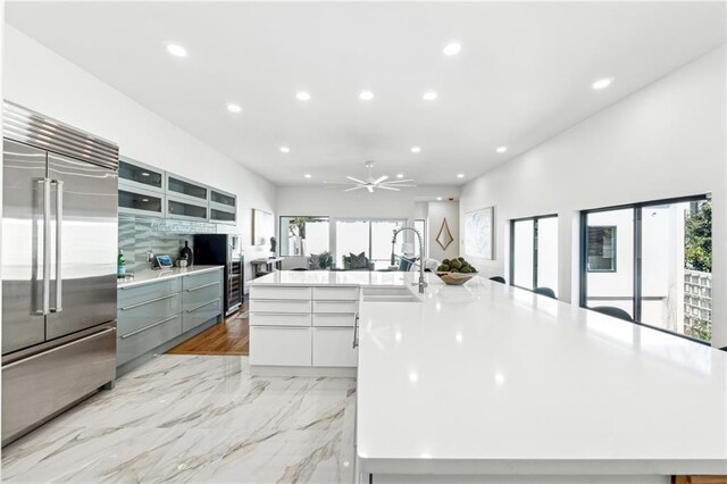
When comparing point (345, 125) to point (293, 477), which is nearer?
point (293, 477)

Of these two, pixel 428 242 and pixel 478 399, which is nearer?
pixel 478 399

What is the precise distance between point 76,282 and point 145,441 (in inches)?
45.9

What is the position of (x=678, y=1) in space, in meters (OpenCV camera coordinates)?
(1.89, -1.44, 1.92)

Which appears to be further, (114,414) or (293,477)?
(114,414)

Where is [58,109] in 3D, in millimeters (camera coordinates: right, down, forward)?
(-2476, -1074, 2598)

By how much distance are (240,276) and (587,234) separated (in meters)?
5.24

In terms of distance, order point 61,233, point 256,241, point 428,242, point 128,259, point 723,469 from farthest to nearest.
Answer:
point 428,242 > point 256,241 > point 128,259 > point 61,233 > point 723,469

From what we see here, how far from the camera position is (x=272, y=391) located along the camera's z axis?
8.74 ft

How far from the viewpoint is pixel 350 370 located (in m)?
2.93

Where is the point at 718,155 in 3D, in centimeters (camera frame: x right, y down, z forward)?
(256, -63, 231)

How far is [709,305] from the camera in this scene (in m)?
2.50

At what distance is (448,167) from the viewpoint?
20.8 ft

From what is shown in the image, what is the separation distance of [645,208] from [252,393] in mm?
4001

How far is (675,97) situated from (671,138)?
336 millimetres

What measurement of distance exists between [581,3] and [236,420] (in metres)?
3.50

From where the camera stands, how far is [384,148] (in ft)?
16.5

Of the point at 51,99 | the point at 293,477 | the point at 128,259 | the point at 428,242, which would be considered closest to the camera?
the point at 293,477

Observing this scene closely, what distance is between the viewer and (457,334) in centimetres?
127

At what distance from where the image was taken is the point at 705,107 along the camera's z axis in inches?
94.7

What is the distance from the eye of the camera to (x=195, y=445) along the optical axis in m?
1.96

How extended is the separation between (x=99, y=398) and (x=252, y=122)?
3.15m

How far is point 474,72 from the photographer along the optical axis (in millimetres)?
2760
